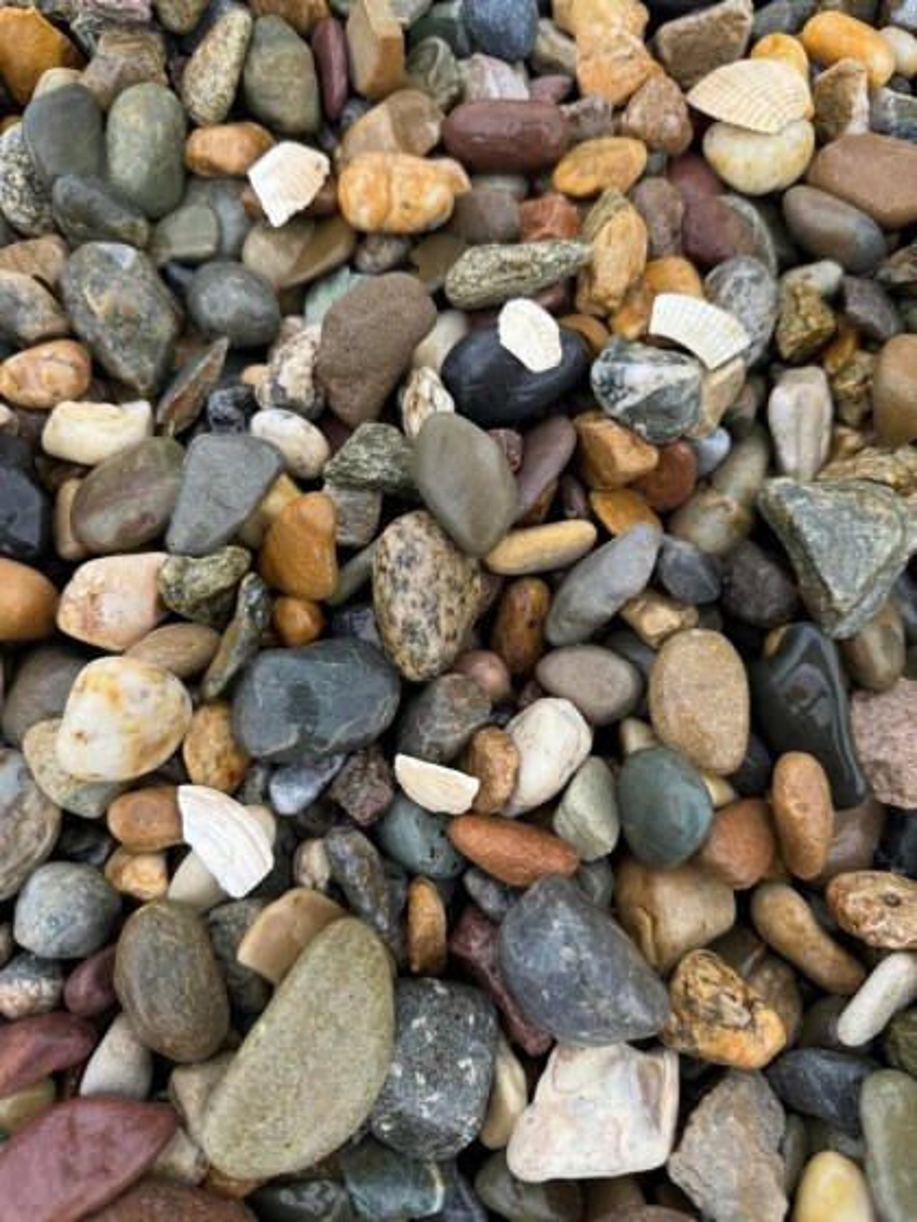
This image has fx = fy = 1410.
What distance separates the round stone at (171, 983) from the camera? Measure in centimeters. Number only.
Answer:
26.3
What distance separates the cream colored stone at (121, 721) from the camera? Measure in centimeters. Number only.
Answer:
27.6
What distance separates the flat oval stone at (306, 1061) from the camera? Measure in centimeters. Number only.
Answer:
25.9
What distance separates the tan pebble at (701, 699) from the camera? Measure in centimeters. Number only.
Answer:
28.8
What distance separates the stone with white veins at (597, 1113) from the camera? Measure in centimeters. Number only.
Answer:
26.9
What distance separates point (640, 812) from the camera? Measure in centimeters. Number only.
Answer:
28.0
